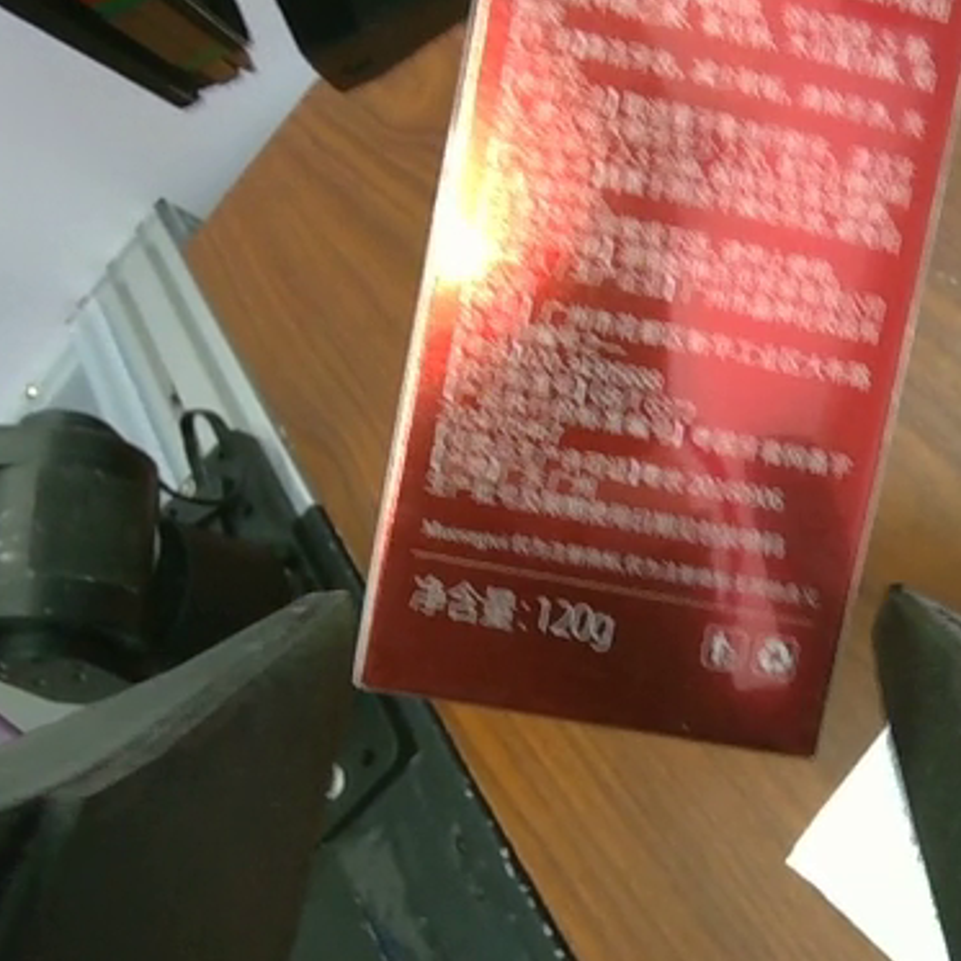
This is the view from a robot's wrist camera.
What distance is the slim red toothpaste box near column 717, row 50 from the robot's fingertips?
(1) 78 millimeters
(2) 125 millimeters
1
